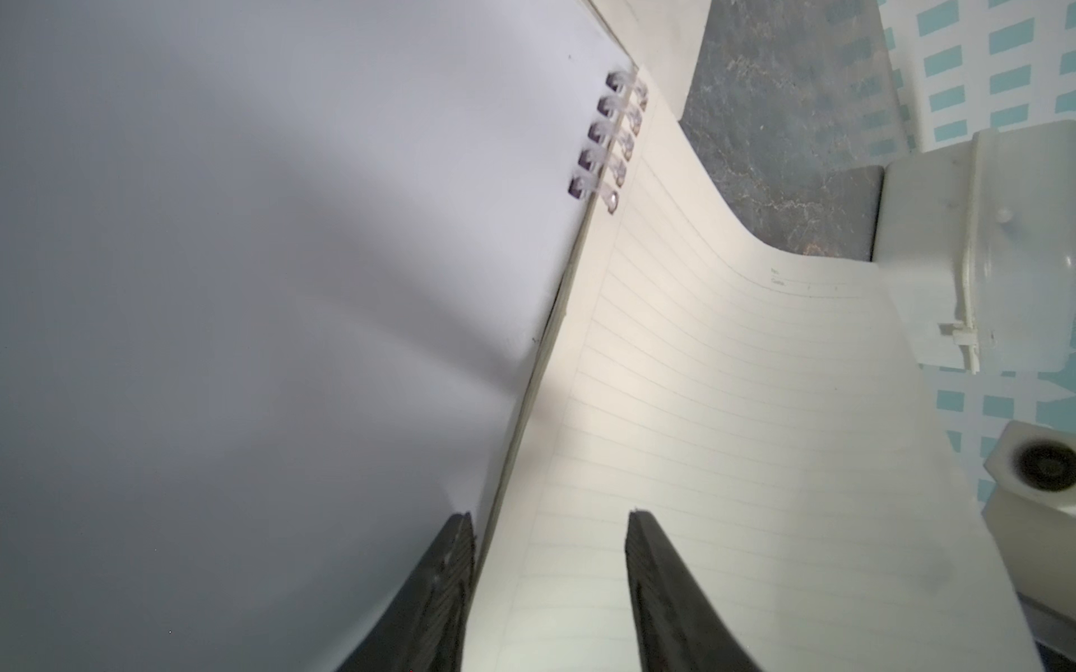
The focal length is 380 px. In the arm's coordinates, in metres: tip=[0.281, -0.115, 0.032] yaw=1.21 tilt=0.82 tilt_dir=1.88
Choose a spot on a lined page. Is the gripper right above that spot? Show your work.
Lined page: at (734, 407)
Going straight down, the gripper lands at: (495, 506)
Gap right in the picture ≈ 0.139 m
Gap up in the picture ≈ 0.012 m
Picture right, in the arm's axes = (cos(yaw), sin(yaw)) = (cos(1.21), sin(1.21)) = (0.353, 0.936)
Picture up, in the arm's axes = (-sin(yaw), cos(yaw)) = (-0.936, 0.353)
Move = gap right × picture right + gap up × picture up = 0.139 × (0.353, 0.936) + 0.012 × (-0.936, 0.353) = (0.038, 0.134) m
Goal = tip + move = (0.281, -0.115) + (0.038, 0.134) = (0.319, 0.019) m
Length of the move = √(0.038² + 0.134²) = 0.139 m
Lined up (within 0.02 m)? 0.139 ≥ 0.02, so no
